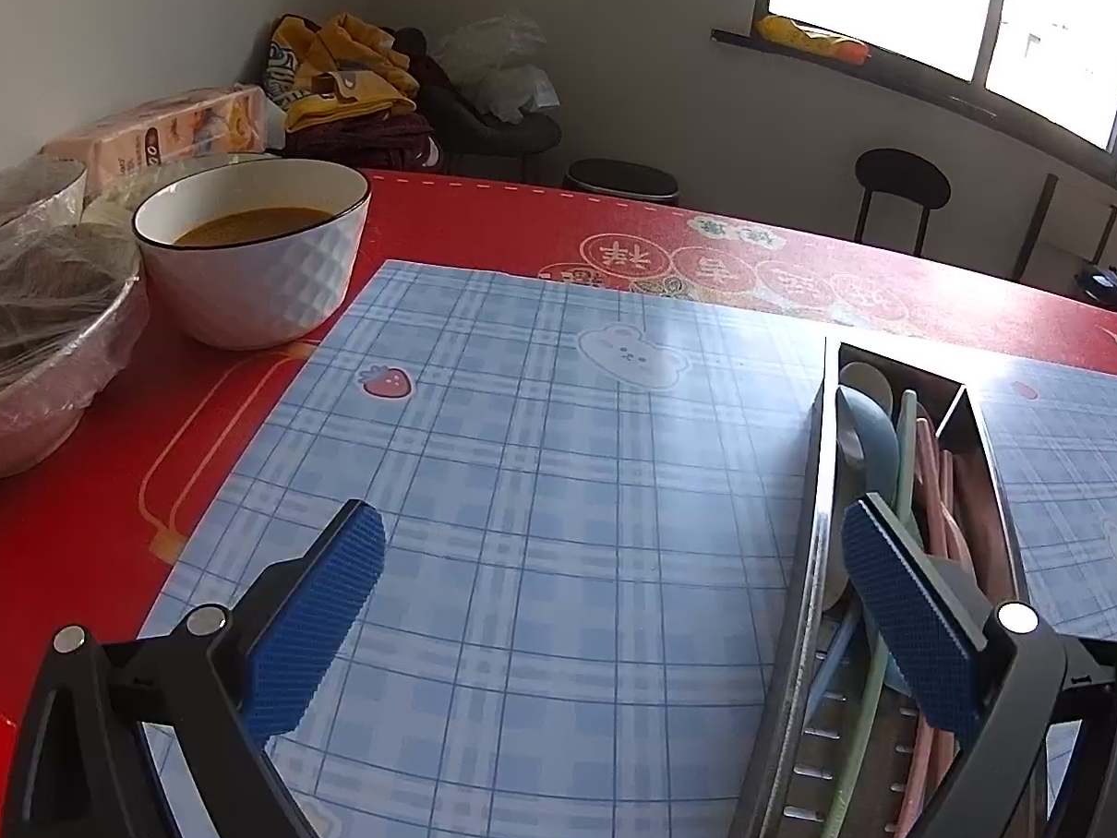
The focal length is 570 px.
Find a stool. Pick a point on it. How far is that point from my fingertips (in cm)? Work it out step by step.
Where the fingertips would meet: at (607, 486), depth ≈ 13.1 cm
Stool: at (600, 175), depth ≈ 110.4 cm
Forward = object depth − fingertip depth = 110.4 − 13.1 = 97.3 cm
Right of the fingertips ≈ -1.5 cm
Down from the fingertips ≈ -35.7 cm
Total distance = √(forward² + right² + down²) = √(97.3² + (-1.5)² + (-35.7)²) = 103.7 cm
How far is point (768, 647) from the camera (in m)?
0.177
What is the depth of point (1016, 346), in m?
0.435
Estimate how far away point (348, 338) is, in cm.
29.5
